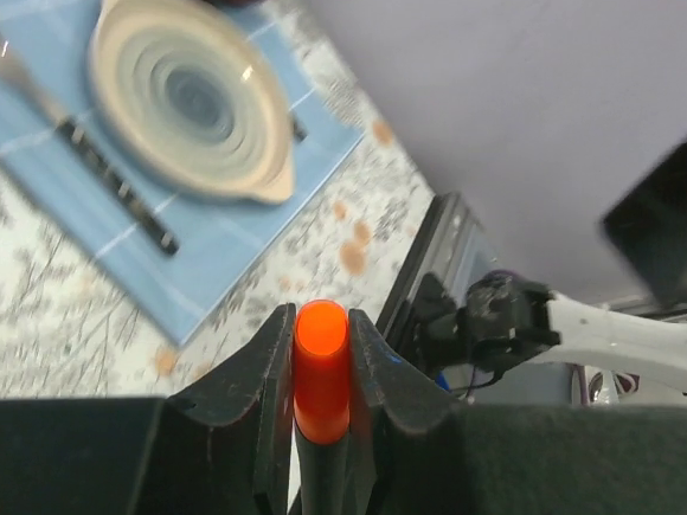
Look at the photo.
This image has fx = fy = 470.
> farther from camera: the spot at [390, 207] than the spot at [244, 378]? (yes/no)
Yes
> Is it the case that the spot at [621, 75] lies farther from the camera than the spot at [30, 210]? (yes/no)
Yes
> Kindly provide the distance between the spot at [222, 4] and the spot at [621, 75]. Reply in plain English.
It comes to 0.460 metres.
